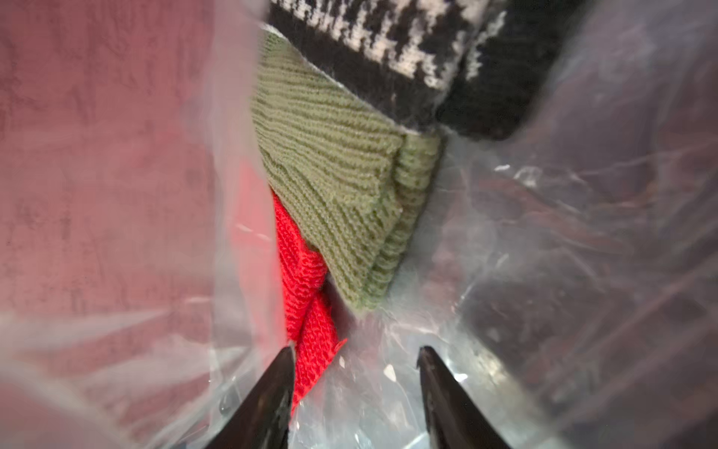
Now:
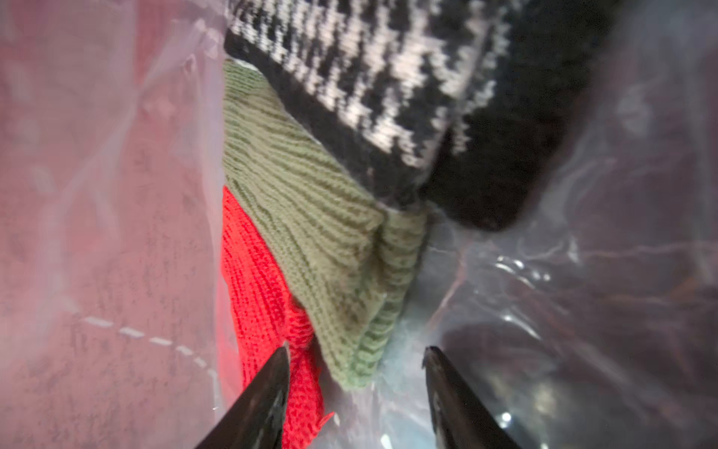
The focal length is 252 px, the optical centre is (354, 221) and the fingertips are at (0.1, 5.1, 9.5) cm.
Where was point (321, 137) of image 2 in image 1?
[344, 78]
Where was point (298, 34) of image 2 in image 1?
out of view
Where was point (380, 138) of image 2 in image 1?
[404, 66]
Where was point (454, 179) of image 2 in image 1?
[466, 100]
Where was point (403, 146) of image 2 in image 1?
[425, 69]
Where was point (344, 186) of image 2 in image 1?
[365, 122]
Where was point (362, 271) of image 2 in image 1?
[381, 190]
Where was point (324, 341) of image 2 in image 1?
[338, 271]
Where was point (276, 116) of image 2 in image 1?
[297, 71]
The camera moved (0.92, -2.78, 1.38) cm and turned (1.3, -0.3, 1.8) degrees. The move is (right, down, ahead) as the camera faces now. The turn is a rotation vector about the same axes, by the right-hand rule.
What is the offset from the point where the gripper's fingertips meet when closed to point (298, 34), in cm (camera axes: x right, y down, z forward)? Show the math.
Same point in image 1: out of view, so can't triangulate
Depth ≈ 12.6 cm
Right of the camera ≈ -2.8 cm
Down from the camera ≈ -8.7 cm
From the fingertips = (right, down, depth) - fingertips = (-2.8, -8.7, 12.6) - (0.1, 5.1, 9.5) = (-2.9, -13.8, 3.1) cm
Would closing now pinch that exact spot? no
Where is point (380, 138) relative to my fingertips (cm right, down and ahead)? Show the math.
Same point in image 1: (404, 66)
Lens distortion: small, but non-square pixels can throw off triangulation
Depth ≈ 8.6 cm
Right of the camera ≈ 0.9 cm
Down from the camera ≈ -2.6 cm
From the fingertips = (right, down, depth) - fingertips = (0.9, -2.6, 8.6) - (0.1, 5.1, 9.5) = (0.8, -7.7, -0.9) cm
Would closing now pinch that exact spot? no
